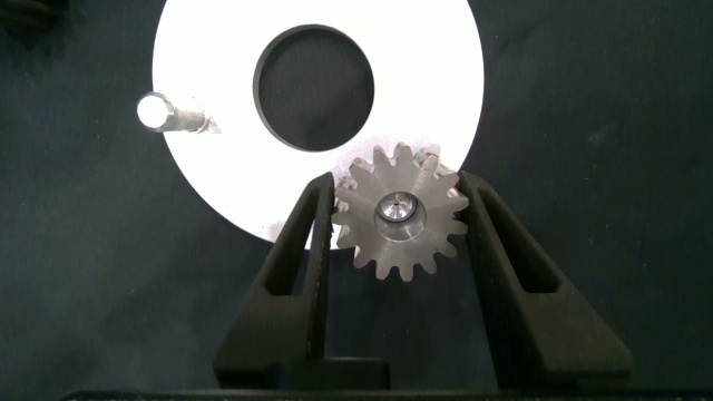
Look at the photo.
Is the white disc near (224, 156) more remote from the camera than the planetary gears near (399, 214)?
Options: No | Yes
Yes
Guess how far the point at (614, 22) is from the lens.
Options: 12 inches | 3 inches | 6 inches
6 inches
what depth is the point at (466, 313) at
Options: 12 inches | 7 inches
7 inches
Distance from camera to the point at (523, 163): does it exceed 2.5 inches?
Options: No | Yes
Yes
